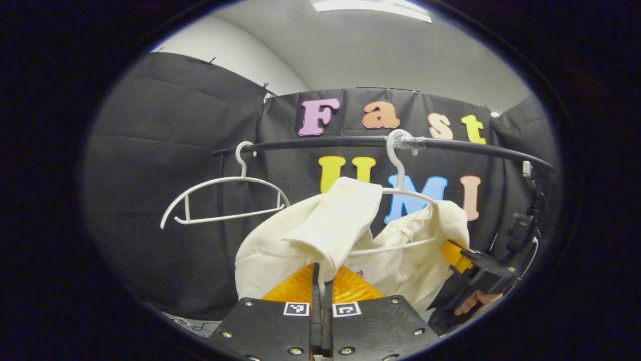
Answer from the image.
Please compute the straight-line distance between the black rail at 350,143 and the surface at 271,157.
36.0 in.
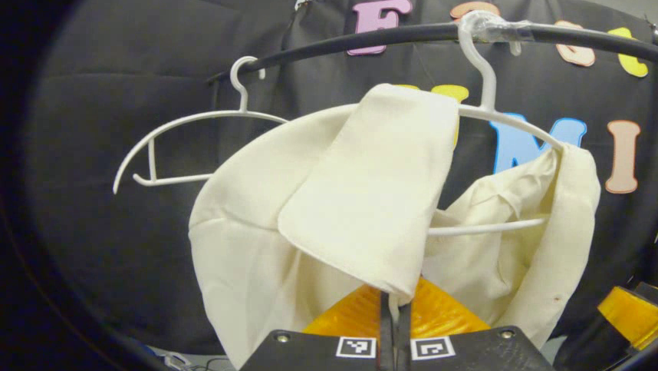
Please compute the straight-line distance between the surface at 357,86 and the cream shirt at 362,196.
36.9 in.
